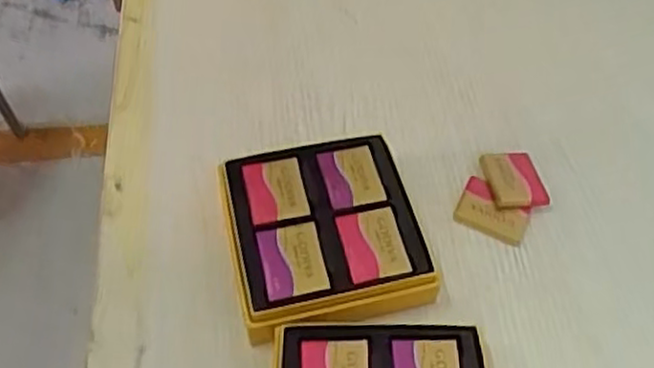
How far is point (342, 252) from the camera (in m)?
0.362
